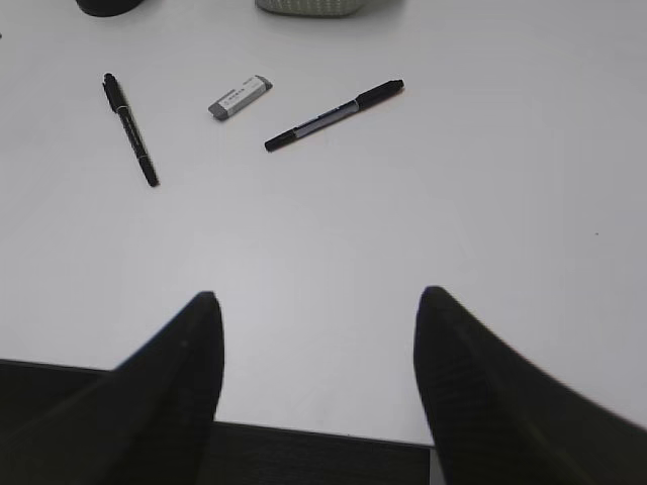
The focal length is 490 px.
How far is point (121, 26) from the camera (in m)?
0.515
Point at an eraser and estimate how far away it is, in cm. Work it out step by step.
Location: (241, 96)
Edges: (212, 116), (266, 79)
Size in the image = √((266 - 212)² + (116 - 79)²) = 65 px
True size ≈ 6.1 cm
Depth = focal length × true size / size in the image = 490 × 6.1 / 65 = 46.0 cm
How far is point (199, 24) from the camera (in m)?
0.511
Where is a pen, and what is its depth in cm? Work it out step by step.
Location: (334, 113)
Edges: (265, 147), (403, 83)
Size in the image = √((403 - 265)² + (147 - 83)²) = 152 px
True size ≈ 13.8 cm
Depth = focal length × true size / size in the image = 490 × 13.8 / 152 = 44.5 cm
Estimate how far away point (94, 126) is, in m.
0.447
